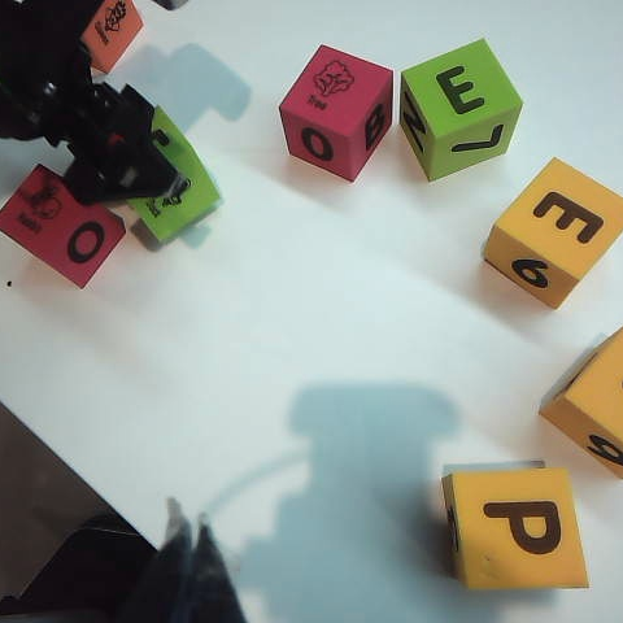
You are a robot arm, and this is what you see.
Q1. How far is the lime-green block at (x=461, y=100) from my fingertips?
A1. 316 mm

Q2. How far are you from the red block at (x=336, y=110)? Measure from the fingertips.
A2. 304 mm

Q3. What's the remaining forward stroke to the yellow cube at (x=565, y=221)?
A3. 222 mm

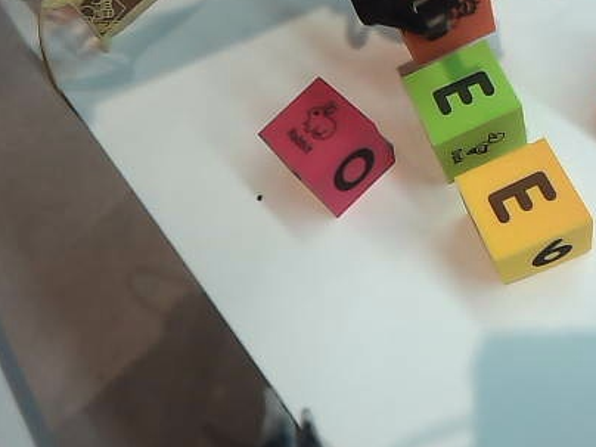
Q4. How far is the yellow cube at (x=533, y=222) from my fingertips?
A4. 246 mm

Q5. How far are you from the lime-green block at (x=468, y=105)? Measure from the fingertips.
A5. 282 mm

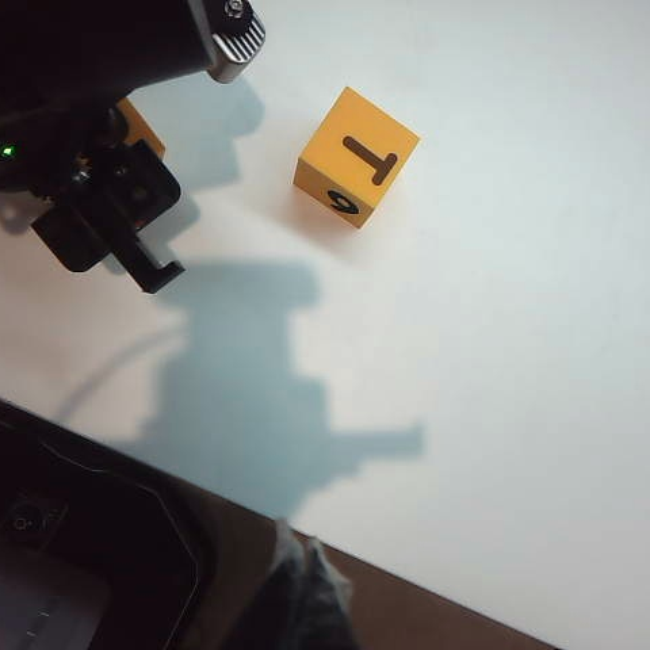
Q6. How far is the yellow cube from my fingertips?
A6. 280 mm

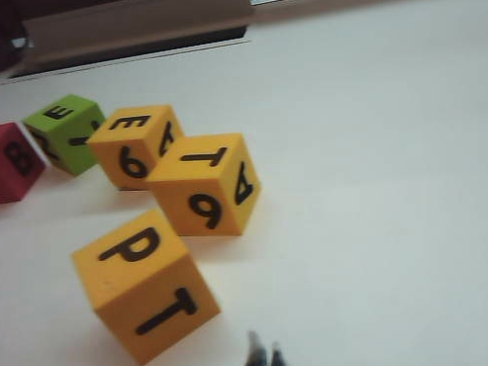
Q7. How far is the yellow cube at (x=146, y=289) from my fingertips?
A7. 144 mm

